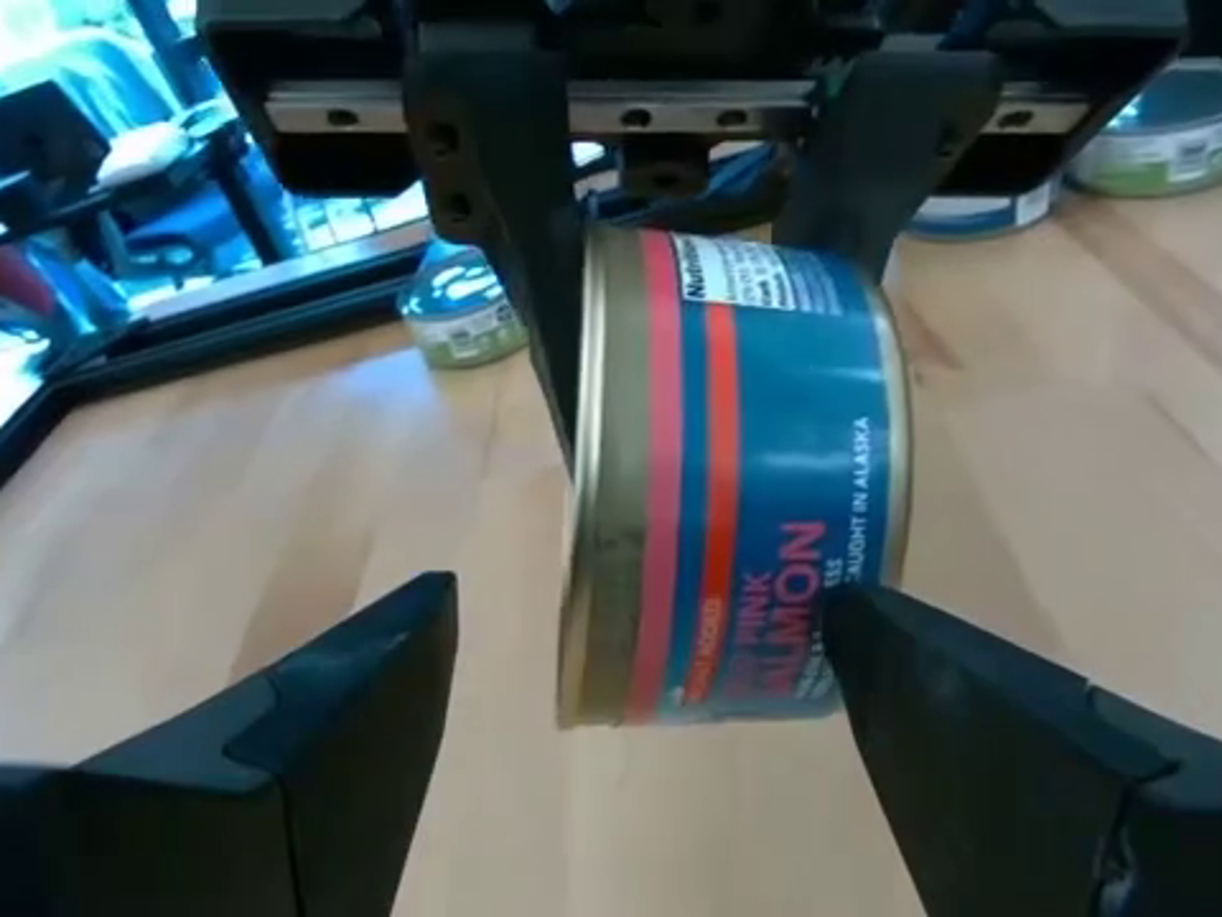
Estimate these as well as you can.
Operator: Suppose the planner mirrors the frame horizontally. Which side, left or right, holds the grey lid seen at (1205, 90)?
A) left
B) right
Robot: A) left
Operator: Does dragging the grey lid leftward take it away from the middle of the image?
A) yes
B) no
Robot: B) no
